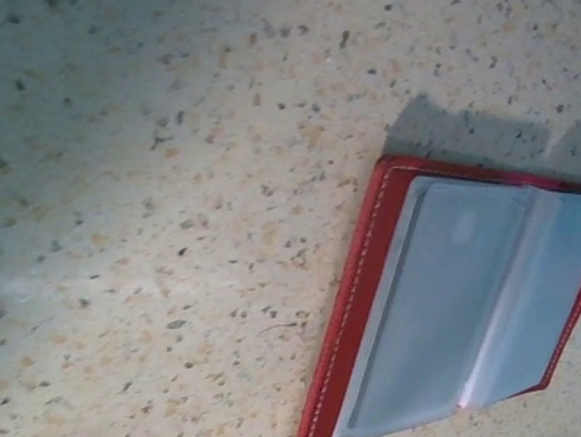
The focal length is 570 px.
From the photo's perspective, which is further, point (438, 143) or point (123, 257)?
point (438, 143)

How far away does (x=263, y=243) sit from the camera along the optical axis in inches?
5.96

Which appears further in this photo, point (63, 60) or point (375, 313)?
point (375, 313)

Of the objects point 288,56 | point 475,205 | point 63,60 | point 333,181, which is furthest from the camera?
point 475,205

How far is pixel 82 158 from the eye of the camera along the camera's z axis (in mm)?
119

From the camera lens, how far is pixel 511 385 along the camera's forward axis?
0.785 ft

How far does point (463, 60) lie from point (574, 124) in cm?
7.3

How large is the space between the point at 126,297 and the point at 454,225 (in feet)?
0.333

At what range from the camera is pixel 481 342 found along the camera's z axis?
0.217 m

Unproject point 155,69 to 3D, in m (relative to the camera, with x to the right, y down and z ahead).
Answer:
(-0.027, -0.030, 0.121)

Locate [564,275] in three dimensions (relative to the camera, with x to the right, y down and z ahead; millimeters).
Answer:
(117, 24, 232)

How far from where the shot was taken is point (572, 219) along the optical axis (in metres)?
0.217

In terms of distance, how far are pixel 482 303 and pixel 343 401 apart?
6.4 cm

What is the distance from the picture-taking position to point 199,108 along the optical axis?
0.424 feet

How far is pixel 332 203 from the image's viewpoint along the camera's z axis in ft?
0.525

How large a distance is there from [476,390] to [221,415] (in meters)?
0.115

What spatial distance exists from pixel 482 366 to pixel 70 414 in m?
0.157

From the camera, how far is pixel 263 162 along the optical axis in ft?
0.469

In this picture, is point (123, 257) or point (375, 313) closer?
point (123, 257)

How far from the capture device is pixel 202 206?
0.138 m

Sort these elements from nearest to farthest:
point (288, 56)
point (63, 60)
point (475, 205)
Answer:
point (63, 60) → point (288, 56) → point (475, 205)

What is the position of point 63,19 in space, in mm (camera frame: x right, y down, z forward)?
(-41, -36, 109)

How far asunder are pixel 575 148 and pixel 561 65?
4.0 cm
